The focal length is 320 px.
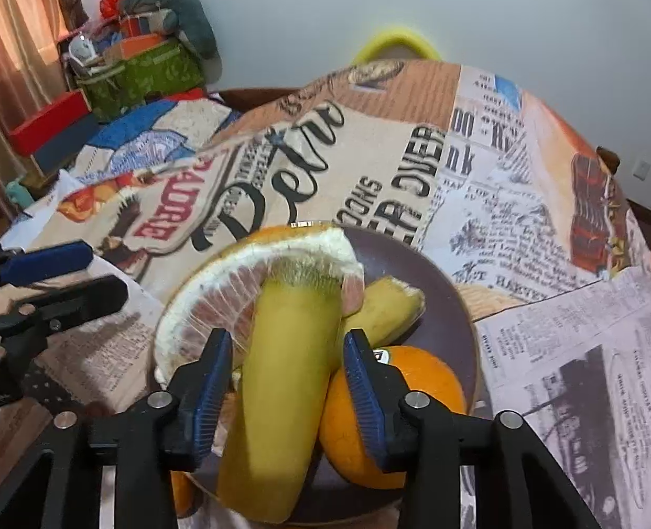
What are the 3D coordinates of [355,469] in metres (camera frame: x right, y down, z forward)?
(0.014, 0.082, 0.112)

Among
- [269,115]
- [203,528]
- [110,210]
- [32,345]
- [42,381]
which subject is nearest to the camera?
[32,345]

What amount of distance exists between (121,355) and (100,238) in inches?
5.43

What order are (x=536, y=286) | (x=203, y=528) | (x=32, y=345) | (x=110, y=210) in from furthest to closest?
(x=110, y=210), (x=536, y=286), (x=203, y=528), (x=32, y=345)

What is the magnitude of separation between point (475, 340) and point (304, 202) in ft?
0.628

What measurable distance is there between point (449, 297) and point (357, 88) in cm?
35.6

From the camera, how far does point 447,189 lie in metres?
0.312

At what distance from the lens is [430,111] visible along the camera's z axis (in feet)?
1.249

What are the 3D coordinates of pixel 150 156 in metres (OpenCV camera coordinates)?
(-0.448, -0.282, 0.721)

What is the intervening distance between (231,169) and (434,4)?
116.7cm

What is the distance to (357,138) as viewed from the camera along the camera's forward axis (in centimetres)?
36.5

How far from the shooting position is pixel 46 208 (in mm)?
564

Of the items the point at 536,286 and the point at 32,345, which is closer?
the point at 32,345

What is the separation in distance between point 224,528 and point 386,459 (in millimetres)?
122

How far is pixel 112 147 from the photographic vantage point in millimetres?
713

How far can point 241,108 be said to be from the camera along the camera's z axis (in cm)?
82.9

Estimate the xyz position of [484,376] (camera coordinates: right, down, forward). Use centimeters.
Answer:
(9.7, 6.6, 17.0)

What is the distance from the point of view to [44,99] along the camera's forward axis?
99.6 centimetres

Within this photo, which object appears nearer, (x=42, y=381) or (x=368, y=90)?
(x=42, y=381)

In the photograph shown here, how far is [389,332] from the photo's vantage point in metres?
0.167

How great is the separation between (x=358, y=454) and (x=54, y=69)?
6.426 feet

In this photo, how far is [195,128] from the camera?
0.783 m

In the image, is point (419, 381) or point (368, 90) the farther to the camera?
point (368, 90)
